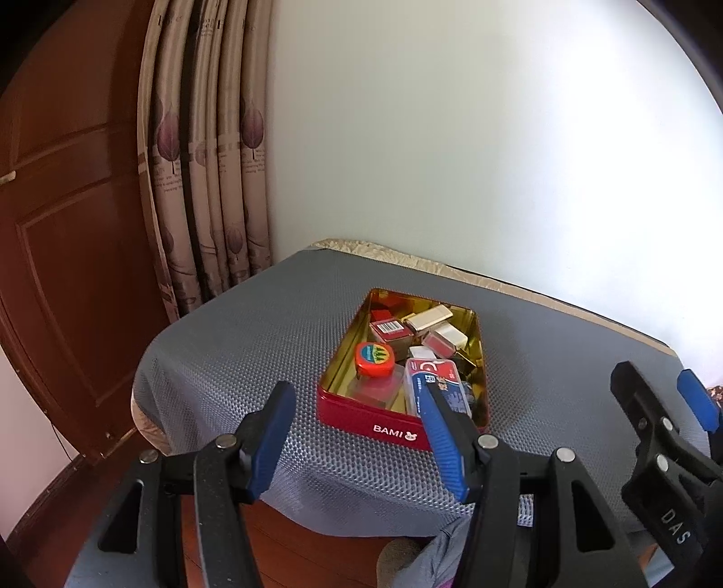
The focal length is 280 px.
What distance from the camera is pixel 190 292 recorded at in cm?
74.7

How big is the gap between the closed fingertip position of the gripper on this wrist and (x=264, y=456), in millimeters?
65

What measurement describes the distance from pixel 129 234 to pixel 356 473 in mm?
863

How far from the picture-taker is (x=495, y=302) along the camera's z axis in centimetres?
55.5

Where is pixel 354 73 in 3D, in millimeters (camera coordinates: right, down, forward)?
(-7, -694, 586)

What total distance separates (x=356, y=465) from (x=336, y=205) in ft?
2.46

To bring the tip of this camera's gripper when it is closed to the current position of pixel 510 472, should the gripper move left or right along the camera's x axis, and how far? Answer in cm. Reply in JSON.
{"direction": "right", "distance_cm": 4.3}

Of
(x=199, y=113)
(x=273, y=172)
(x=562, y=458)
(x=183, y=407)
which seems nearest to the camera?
(x=562, y=458)

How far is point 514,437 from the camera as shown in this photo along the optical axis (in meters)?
0.28

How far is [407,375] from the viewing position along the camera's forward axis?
0.31 meters

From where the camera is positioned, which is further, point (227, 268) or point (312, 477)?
point (227, 268)

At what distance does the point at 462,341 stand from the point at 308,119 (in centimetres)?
79.8

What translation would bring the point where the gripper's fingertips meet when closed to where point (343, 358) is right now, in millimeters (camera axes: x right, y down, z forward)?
(-16, 23, 208)

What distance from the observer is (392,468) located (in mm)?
249

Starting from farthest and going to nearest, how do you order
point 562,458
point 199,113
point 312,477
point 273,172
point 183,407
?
1. point 273,172
2. point 199,113
3. point 183,407
4. point 312,477
5. point 562,458

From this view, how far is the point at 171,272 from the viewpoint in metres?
0.69

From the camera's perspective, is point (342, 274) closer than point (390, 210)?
Yes

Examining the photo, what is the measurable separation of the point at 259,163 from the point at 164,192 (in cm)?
35.4

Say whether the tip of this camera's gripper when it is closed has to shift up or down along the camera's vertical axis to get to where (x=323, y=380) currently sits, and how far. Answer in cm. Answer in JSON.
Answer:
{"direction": "down", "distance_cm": 3.8}

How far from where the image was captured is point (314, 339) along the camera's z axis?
421 mm

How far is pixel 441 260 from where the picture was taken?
2.439 feet

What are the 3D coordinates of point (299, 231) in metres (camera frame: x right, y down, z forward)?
(-0.197, -0.277, 0.927)

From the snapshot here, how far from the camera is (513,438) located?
0.907 ft

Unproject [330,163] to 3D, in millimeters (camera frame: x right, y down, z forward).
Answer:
(-81, -456, 765)

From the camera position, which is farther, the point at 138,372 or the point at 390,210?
the point at 390,210

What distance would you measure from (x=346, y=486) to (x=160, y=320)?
2.834 ft

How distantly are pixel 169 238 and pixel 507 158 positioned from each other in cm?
93.1
